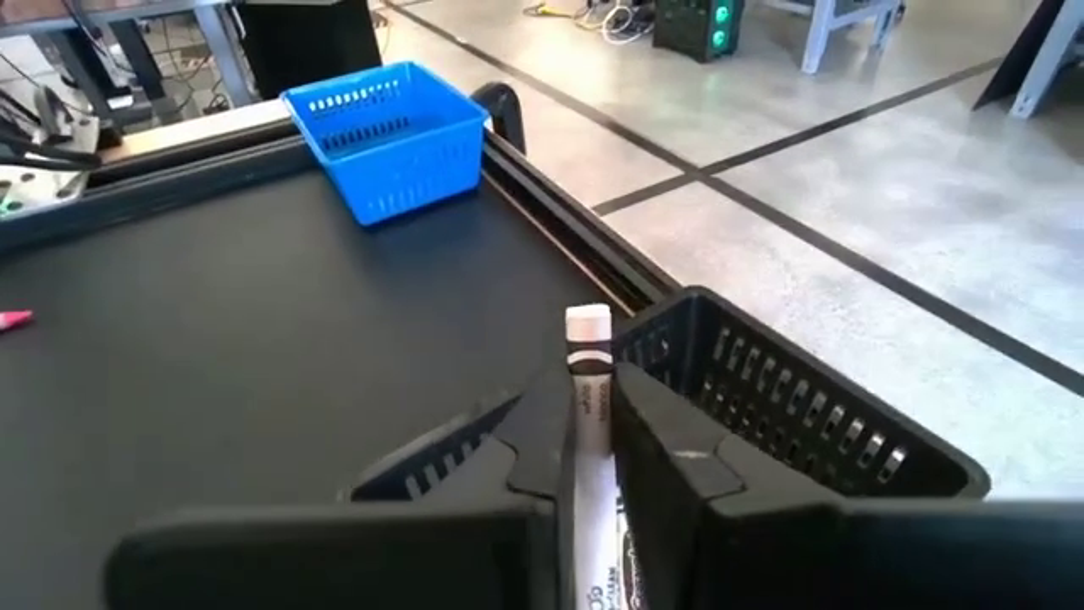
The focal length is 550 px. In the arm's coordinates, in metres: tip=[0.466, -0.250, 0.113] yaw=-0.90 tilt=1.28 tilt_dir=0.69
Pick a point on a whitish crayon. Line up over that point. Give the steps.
Whitish crayon: at (590, 366)
Going straight down, the gripper lands at: (594, 399)
Gap right in the picture ≈ -0.001 m
Gap up in the picture ≈ -0.001 m
Picture right, in the arm's axes = (cos(yaw), sin(yaw)) = (cos(-0.90), sin(-0.90)) = (0.622, -0.783)
Picture up, in the arm's axes = (-sin(yaw), cos(yaw)) = (0.783, 0.622)
Move = gap right × picture right + gap up × picture up = -0.001 × (0.622, -0.783) + (-0.001) × (0.783, 0.622) = (-0.001, 0.000) m
Goal = tip + move = (0.466, -0.250) + (-0.001, 0.000) = (0.465, -0.250) m
Length of the move = √((-0.001)² + 0.000²) = 0.001 m
Lined up before the move (within 0.02 m)? 0.001 < 0.02, so yes
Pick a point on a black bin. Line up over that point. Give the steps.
Black bin: at (796, 407)
Going straight down, the gripper lands at: (594, 399)
Gap right in the picture ≈ 0.077 m
Gap up in the picture ≈ 0.060 m
Picture right, in the arm's axes = (cos(yaw), sin(yaw)) = (cos(-0.90), sin(-0.90)) = (0.622, -0.783)
Picture up, in the arm's axes = (-sin(yaw), cos(yaw)) = (0.783, 0.622)
Move = gap right × picture right + gap up × picture up = 0.077 × (0.622, -0.783) + 0.060 × (0.783, 0.622) = (0.095, -0.023) m
Goal = tip + move = (0.466, -0.250) + (0.095, -0.023) = (0.561, -0.273) m
Length of the move = √(0.095² + (-0.023)²) = 0.098 m
Lined up before the move (within 0.02 m)? 0.098 ≥ 0.02, so no
